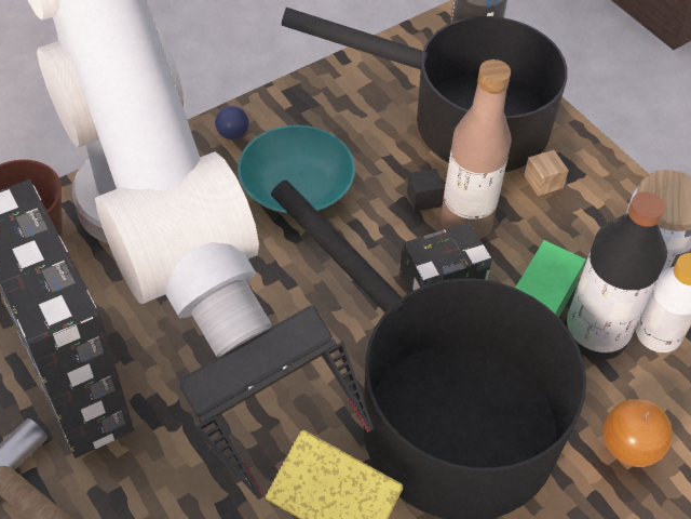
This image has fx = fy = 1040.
**What's the distance between the box at (444, 257) and the surface at (50, 10)?**
17.8 inches

**Looking at this photo, what's the depth of the box at (444, 257)?**
42.6 inches

**Depth of the pot at (459, 384) from the viewer?**
41.5 inches

